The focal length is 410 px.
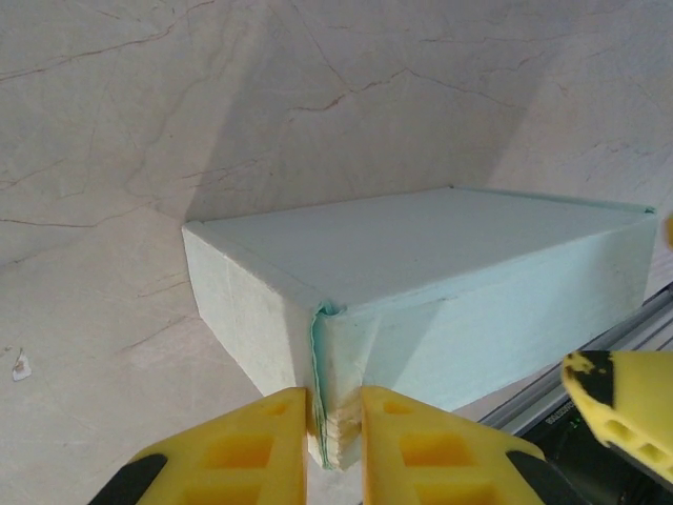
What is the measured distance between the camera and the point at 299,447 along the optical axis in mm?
67

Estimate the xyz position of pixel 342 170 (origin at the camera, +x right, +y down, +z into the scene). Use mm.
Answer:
(6, -39, 196)

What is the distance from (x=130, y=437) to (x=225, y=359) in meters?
0.048

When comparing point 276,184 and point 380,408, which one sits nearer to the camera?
point 380,408

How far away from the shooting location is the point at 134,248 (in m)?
0.154

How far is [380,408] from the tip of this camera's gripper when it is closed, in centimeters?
1.8

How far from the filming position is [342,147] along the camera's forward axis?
19.4 centimetres

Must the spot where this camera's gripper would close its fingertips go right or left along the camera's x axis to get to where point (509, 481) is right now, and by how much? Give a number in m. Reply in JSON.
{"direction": "right", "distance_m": 0.024}

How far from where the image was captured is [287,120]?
0.176 m

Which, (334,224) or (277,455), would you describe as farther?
(334,224)

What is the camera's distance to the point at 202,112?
0.514 feet

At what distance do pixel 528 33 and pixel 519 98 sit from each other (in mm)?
37

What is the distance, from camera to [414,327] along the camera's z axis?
0.317 ft

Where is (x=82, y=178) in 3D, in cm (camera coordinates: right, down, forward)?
(-8.5, -2.6, 14.1)

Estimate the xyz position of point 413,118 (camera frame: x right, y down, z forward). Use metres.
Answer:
(0.043, -0.070, 0.213)

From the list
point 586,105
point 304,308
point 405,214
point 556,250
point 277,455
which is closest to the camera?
point 277,455

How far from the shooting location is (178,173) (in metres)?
0.157

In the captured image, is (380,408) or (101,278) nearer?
(380,408)

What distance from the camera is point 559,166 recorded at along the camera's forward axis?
0.294m

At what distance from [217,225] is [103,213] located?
40 millimetres

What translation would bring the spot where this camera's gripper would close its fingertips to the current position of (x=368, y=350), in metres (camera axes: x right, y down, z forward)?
(0.008, -0.014, -0.002)

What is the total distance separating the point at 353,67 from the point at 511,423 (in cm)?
30.9

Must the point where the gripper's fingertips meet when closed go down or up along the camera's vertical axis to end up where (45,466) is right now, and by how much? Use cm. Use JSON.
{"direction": "down", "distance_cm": 4.5}

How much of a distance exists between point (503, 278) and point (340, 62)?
12.5cm

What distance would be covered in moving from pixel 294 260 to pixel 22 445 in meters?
0.126

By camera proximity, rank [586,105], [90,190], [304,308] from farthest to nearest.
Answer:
[586,105]
[90,190]
[304,308]

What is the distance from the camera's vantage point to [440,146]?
22.7 cm
